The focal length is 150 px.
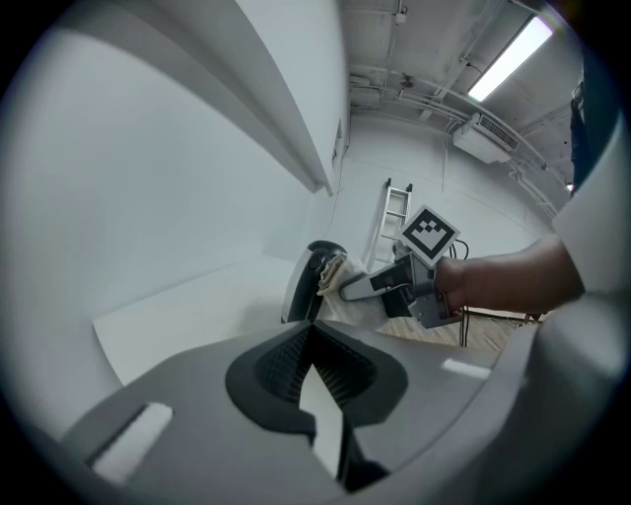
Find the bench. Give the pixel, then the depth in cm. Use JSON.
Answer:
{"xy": [187, 310], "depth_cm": 28.0}

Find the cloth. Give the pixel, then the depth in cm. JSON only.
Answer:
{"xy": [333, 278], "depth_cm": 23.2}

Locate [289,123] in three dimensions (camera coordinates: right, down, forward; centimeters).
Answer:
(-11.7, -59.9, 56.6)

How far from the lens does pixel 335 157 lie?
65.33 inches

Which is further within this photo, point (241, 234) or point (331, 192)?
point (331, 192)

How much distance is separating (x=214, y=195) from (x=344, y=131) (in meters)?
1.96

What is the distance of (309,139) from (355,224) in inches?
64.35

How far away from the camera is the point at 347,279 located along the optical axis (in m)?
0.23

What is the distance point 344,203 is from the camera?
7.052 feet

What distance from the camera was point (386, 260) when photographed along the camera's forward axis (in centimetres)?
215.5

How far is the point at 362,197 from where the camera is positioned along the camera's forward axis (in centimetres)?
209.3

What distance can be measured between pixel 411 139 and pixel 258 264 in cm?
278.6

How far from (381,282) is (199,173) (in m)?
0.52

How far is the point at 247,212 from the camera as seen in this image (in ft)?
2.04

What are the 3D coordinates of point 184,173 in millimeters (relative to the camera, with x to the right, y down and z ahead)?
(-342, -208, 292)

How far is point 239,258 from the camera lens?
0.64 meters

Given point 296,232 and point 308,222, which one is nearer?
point 296,232

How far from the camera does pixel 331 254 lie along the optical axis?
0.885 feet

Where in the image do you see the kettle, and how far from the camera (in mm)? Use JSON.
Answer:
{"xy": [304, 280], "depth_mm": 225}

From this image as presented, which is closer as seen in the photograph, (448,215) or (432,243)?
(432,243)
